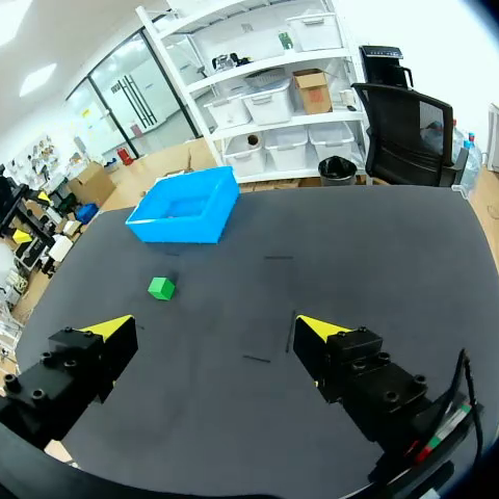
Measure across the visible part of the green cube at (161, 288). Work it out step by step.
Real span: about 4.8 cm
Edge pixels: (148, 285), (175, 291)
Apparent span = sqrt((175 - 148)^2 + (291 - 285)^2) = 28 px
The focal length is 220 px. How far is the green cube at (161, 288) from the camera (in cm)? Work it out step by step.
Depth = focal length * real span / apparent span = 220 * 4.8 / 28 = 37.7 cm
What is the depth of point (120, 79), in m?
2.74
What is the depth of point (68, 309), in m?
0.46
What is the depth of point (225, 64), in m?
1.06
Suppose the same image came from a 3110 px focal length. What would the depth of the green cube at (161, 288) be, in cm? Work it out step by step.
Depth = focal length * real span / apparent span = 3110 * 4.8 / 28 = 533.1 cm
